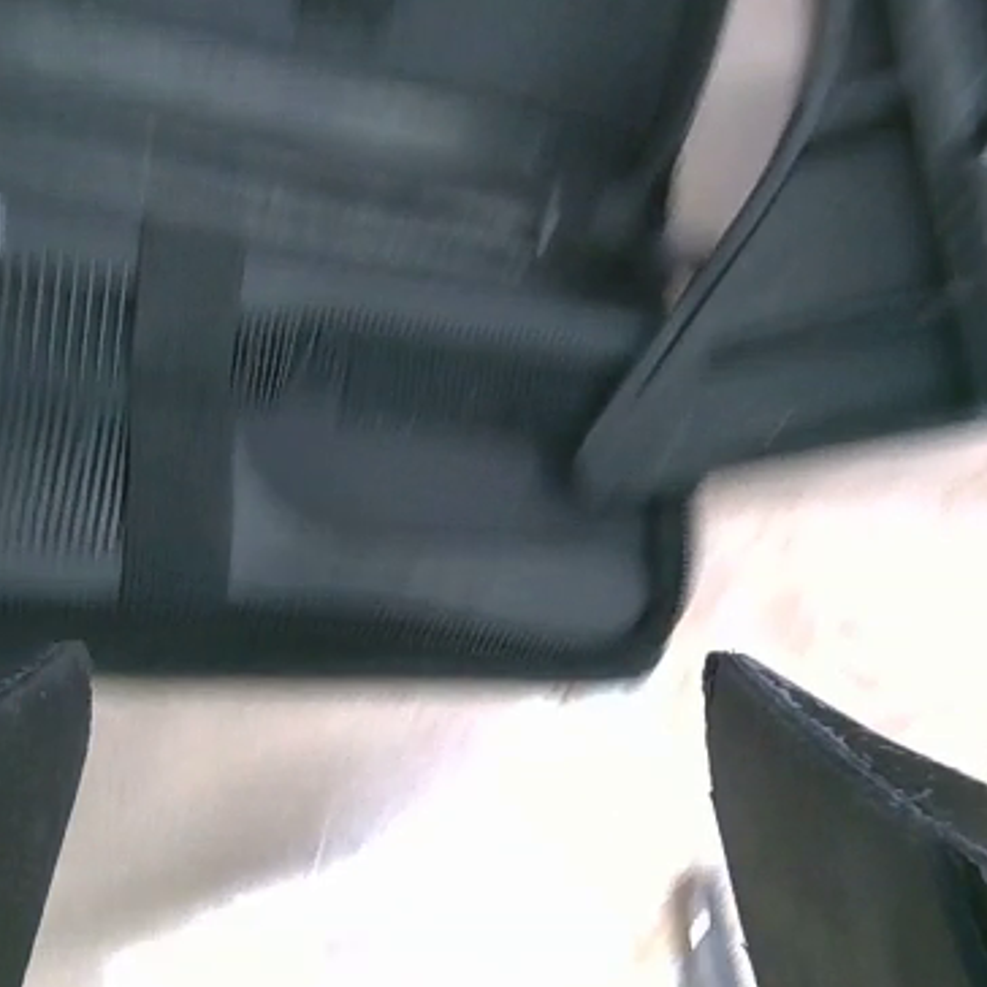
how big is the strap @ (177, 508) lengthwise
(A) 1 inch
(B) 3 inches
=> B
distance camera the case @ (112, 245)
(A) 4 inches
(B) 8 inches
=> B
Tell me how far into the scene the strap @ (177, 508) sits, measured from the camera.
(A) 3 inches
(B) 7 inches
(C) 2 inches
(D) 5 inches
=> B
